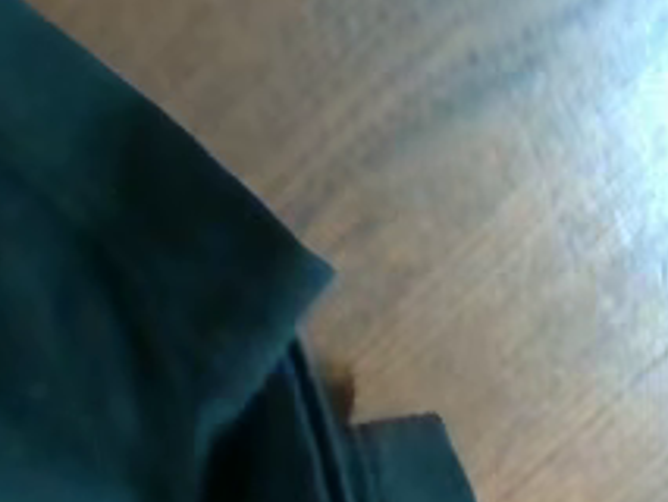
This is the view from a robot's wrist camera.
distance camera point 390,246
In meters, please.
Along the camera's viewing axis, point 390,246 is 0.215m out.
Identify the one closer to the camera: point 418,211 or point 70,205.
Of point 70,205 and point 418,211, the one nearer the lens is point 70,205.
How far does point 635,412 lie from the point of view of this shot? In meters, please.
Along the camera's viewing axis, point 635,412 is 0.240m out.
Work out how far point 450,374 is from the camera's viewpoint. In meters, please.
Relative to the camera, point 450,374 sits at a depth of 0.227m.
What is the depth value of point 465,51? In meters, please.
The camera is separated from point 465,51 by 0.205m.
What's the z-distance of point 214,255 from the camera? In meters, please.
As far as I can tell, point 214,255 is 0.153m from the camera.
